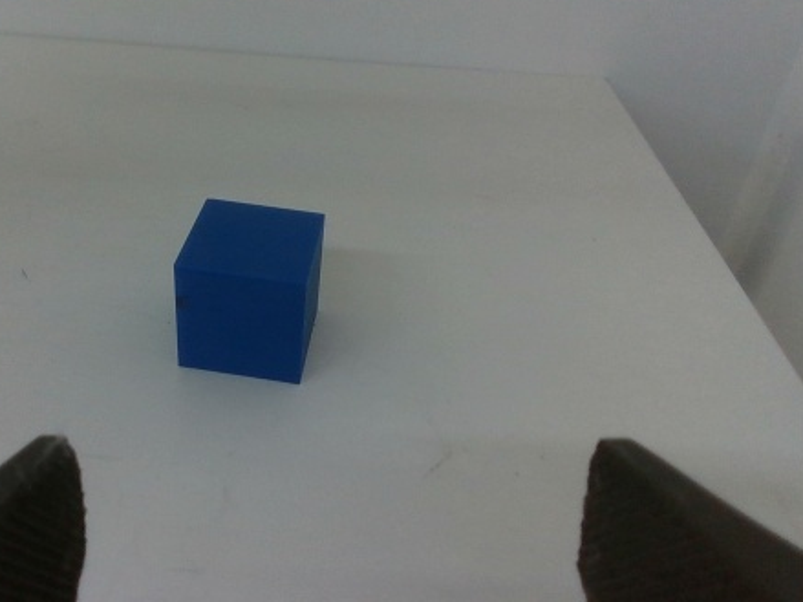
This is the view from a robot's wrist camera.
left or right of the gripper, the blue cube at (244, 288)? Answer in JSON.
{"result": "left"}

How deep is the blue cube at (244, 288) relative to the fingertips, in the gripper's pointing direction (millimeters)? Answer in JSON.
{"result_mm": 180}

